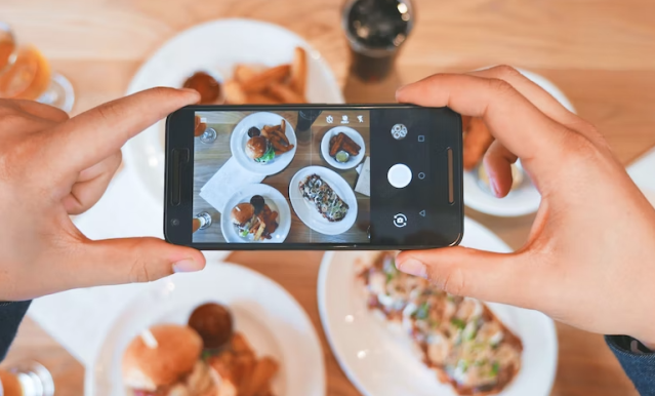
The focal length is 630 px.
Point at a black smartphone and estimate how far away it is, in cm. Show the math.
Pixel: (314, 176)
Opposite edges: (166, 176), (461, 176)
Span in the image = 461 - 166 = 295 px
Real span ≈ 14.7 cm
Depth = focal length × real span / span in the image = 630 × 14.7 / 295 = 31.4 cm
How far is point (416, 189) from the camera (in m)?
0.312
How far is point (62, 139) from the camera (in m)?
0.297
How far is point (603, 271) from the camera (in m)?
0.296
